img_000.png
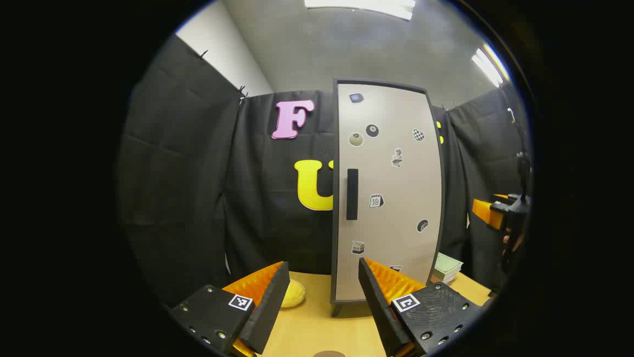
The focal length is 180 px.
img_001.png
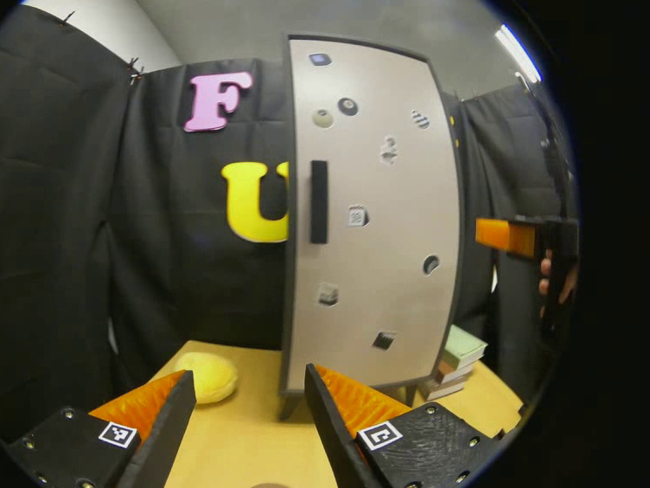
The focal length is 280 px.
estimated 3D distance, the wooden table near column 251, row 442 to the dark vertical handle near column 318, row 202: 610 mm.
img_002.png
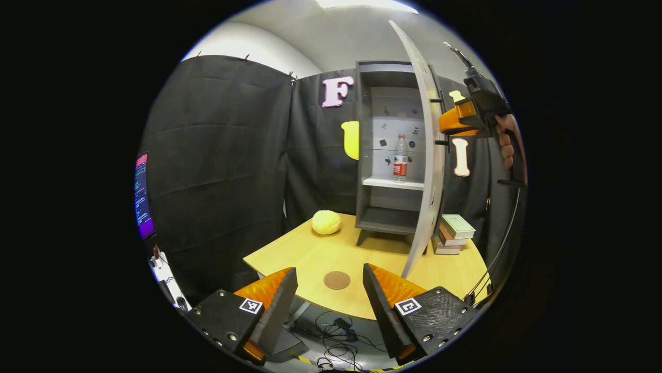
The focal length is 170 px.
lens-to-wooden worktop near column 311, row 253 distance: 734 mm.
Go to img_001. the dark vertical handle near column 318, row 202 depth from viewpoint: 494 mm.
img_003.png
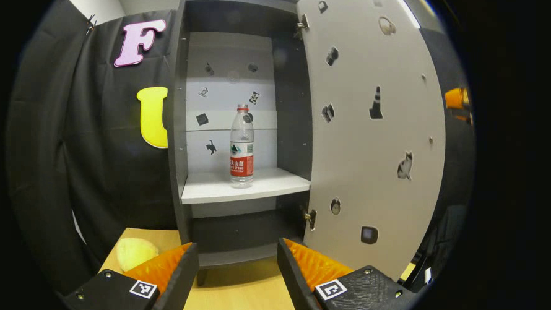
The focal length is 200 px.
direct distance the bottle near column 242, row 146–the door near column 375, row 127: 307 mm.
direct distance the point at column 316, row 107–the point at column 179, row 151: 377 mm.
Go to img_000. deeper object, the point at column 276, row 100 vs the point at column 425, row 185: The point at column 276, row 100.
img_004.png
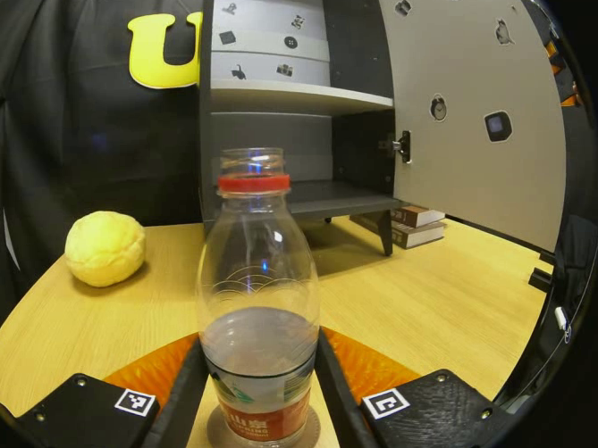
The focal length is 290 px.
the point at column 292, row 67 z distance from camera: 640 mm.
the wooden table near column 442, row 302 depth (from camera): 438 mm.
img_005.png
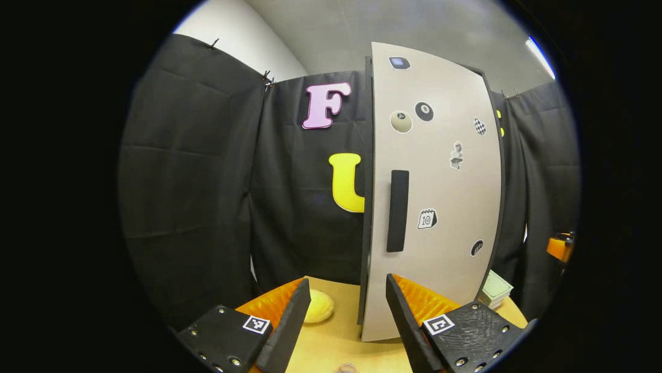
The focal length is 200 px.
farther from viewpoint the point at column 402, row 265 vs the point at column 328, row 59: The point at column 328, row 59.
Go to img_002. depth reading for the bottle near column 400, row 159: 692 mm.
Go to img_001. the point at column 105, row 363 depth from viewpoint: 800 mm.
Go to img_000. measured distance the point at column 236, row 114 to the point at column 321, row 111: 646 mm.
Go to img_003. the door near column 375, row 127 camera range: 343 mm.
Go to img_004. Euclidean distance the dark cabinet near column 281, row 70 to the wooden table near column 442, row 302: 698 mm.
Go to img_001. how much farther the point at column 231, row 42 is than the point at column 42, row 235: 820 mm.
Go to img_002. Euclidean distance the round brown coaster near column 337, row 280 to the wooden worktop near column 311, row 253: 228 mm.
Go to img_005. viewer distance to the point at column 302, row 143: 1032 mm.
